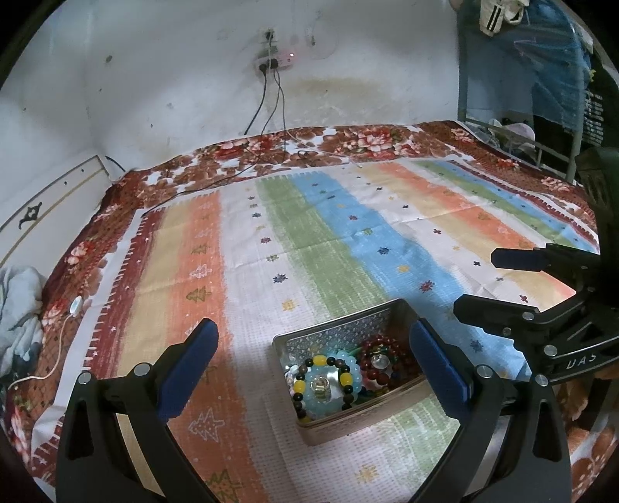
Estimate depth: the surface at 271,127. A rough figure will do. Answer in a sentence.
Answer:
It's roughly 103 cm from the lens.
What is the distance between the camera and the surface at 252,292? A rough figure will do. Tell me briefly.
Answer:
34 cm, roughly.
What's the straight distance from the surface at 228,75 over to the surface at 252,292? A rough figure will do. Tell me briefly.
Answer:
Straight line: 104 cm.
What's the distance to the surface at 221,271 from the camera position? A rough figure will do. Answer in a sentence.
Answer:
It's roughly 39 cm from the lens.
